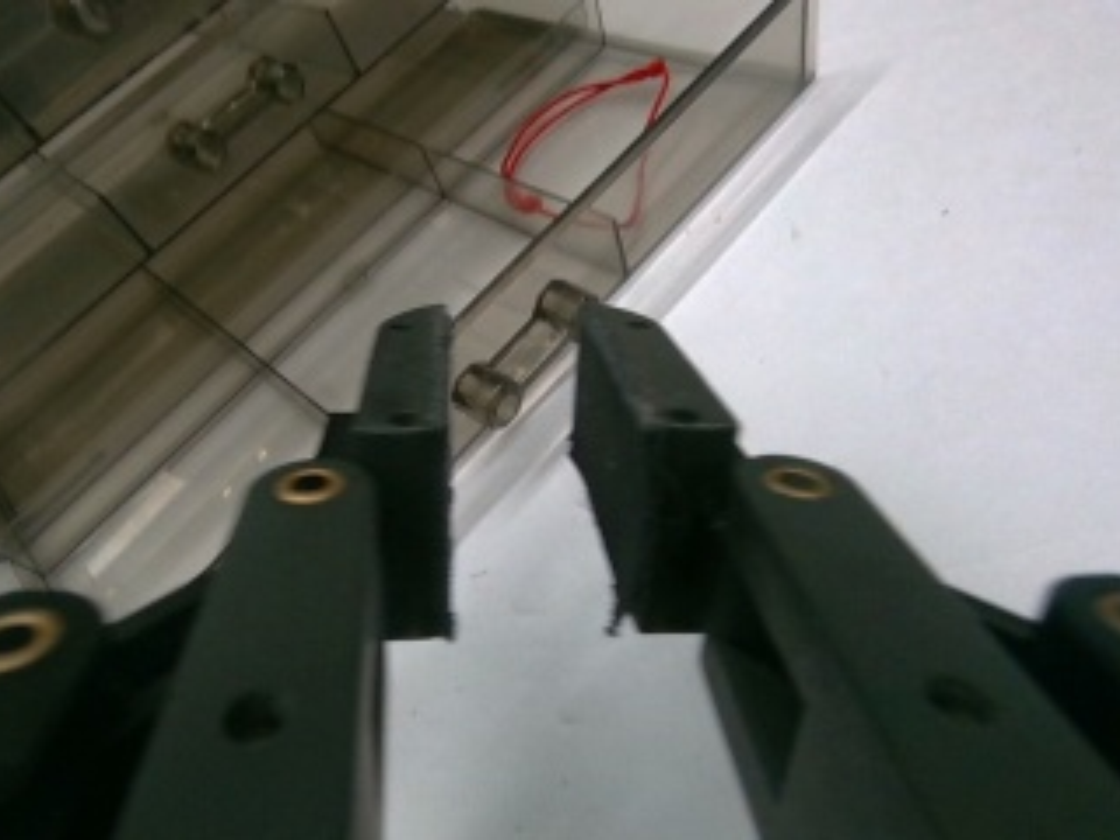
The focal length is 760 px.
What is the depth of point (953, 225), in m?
0.155
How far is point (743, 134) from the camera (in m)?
0.187
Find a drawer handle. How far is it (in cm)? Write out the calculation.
Position in the image: (274, 78)
Opposite edges: (179, 160), (295, 63)
Apparent size = √((295 - 179)² + (160 - 63)²) = 151 px
Real size ≈ 3.6 cm
Distance = focal length · real size / apparent size = 760 · 3.6 / 151 = 18.1 cm
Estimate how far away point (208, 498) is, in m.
0.182
